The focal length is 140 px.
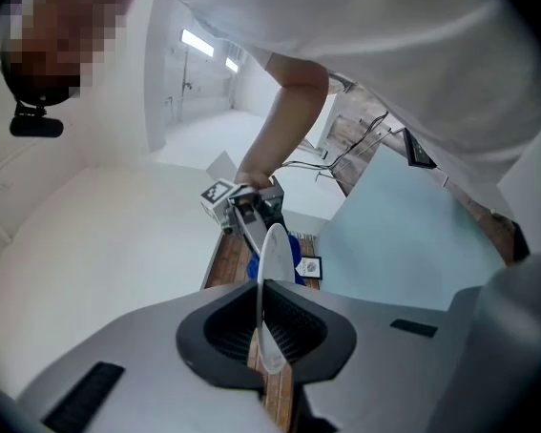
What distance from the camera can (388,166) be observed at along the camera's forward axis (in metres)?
0.536

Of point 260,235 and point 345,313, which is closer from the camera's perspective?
point 345,313

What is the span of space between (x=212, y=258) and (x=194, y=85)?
134.70 inches

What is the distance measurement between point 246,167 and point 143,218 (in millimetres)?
779

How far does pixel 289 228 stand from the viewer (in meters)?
1.127

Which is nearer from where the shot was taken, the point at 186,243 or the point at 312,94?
the point at 312,94

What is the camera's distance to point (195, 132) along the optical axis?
188.4 cm

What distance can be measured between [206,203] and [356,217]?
28.68 inches

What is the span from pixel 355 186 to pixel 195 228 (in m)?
0.936

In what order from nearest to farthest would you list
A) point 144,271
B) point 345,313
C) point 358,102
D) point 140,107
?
1. point 345,313
2. point 144,271
3. point 140,107
4. point 358,102

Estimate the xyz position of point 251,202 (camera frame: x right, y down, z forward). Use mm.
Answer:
(-35, -26, 266)

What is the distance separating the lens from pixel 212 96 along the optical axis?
9.161ft

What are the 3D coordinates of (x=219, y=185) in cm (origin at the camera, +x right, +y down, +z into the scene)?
(-10.2, -6.3, 27.6)

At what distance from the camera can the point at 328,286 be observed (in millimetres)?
772

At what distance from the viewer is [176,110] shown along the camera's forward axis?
197.2cm

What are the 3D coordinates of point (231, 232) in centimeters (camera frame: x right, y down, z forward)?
(-8.2, 3.4, 29.4)

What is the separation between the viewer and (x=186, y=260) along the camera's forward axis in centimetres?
60.3

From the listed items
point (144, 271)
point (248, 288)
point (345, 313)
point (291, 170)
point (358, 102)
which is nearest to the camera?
point (345, 313)

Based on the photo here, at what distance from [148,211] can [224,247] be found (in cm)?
52.9

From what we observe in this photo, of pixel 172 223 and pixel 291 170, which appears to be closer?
pixel 172 223

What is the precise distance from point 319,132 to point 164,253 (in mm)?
1758

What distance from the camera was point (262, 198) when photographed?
0.279m

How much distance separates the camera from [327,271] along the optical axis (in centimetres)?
82.5
